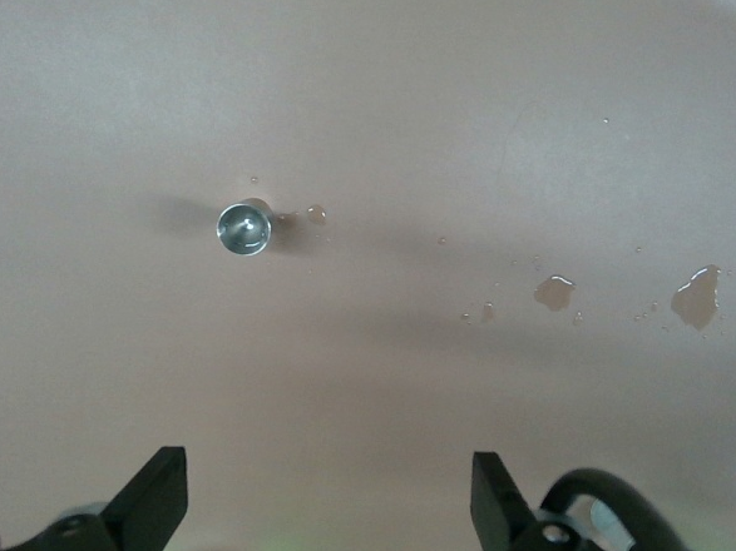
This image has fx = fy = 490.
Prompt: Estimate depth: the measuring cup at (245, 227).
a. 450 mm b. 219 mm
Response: a

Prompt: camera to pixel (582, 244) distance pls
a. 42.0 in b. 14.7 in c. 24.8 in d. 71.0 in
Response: c

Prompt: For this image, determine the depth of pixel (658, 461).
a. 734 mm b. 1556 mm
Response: a

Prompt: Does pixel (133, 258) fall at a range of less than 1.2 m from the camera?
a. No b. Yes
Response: b

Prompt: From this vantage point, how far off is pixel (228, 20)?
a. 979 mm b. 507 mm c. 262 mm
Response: b

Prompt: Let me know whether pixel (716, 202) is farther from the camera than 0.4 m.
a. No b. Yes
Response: b

